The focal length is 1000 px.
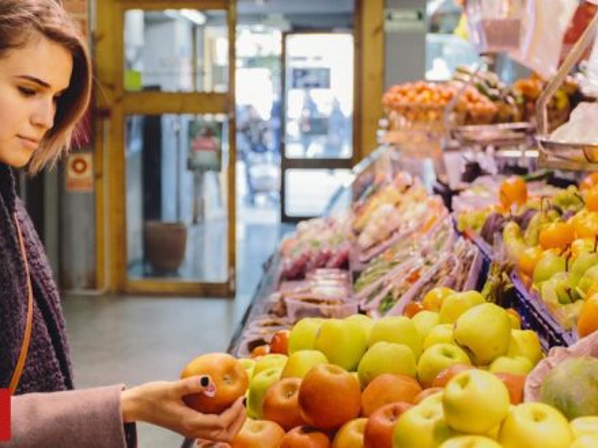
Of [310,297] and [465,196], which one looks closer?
[310,297]

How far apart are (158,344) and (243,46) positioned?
1031 centimetres

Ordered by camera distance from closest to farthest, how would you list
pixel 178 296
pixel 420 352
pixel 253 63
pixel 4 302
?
pixel 4 302 < pixel 420 352 < pixel 178 296 < pixel 253 63

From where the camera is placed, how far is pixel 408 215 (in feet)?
16.1

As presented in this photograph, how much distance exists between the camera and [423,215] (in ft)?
15.8

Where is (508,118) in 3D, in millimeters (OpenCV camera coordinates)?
(1209, -607, 5849)

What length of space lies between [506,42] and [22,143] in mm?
2734

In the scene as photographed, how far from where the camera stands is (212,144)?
9.13 meters

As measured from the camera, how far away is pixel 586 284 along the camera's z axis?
96.3 inches

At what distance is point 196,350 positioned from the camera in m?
6.73

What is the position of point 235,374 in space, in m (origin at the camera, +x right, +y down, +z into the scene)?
(-0.11, 0.26, 1.75)

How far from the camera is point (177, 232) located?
940cm

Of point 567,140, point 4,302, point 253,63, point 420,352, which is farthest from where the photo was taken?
point 253,63

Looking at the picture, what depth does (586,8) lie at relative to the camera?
13.3 feet

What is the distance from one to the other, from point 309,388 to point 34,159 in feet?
2.41

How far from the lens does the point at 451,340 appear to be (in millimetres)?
2151

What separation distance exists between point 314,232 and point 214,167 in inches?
155

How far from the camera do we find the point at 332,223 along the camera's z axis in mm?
5662

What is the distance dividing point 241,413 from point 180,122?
789 cm

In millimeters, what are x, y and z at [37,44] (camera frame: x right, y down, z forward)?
(-446, -307, 1696)

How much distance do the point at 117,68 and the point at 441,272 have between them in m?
6.16

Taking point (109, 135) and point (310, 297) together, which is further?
point (109, 135)

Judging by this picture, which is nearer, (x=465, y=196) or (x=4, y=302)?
(x=4, y=302)
